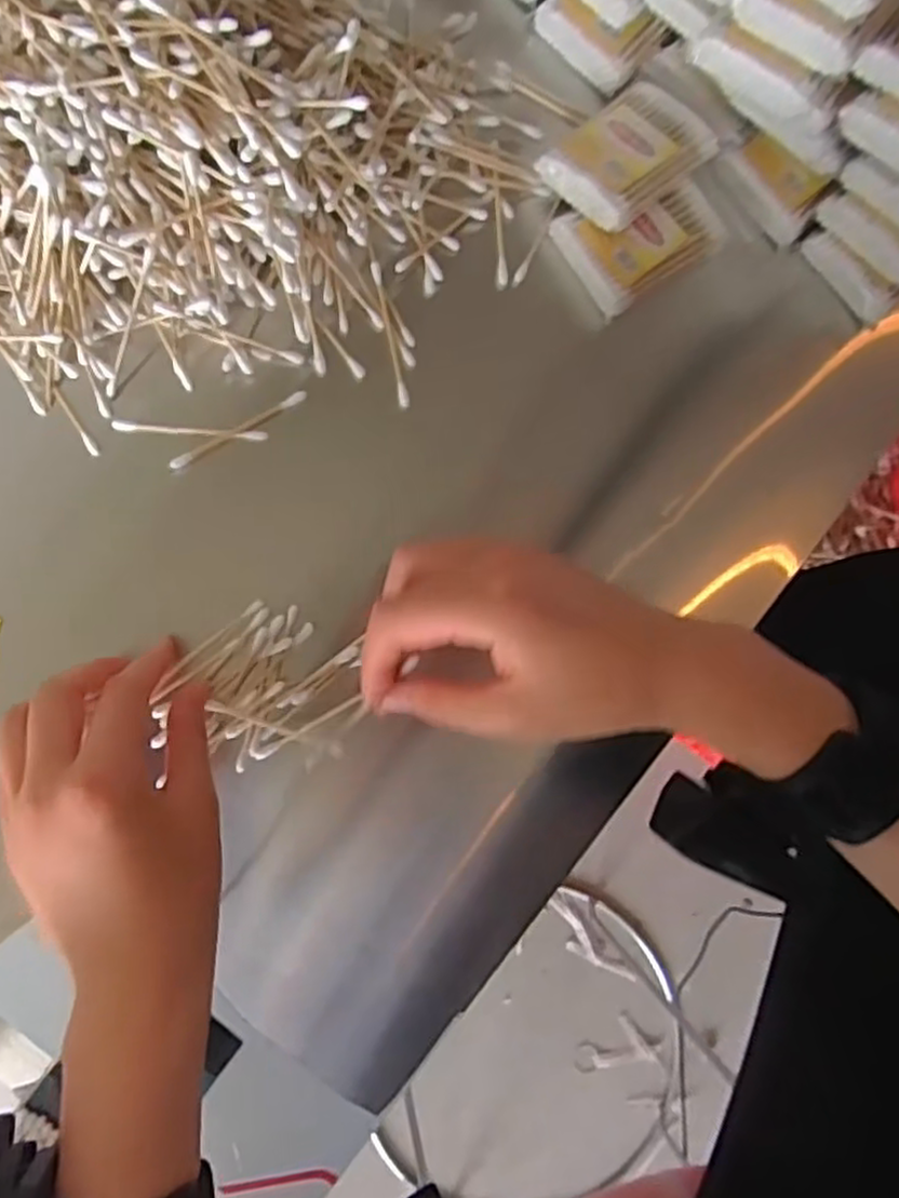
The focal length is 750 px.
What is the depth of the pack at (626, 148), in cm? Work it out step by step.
Endpoints: (567, 204), (687, 106)
Actual size ~ 7.6 cm
Size in the image = sqrt((687 - 567)**2 + (204 - 106)**2) = 155 px
Distance = focal length * actual size / size in the image = 750 * 7.6 / 155 = 36.8 cm
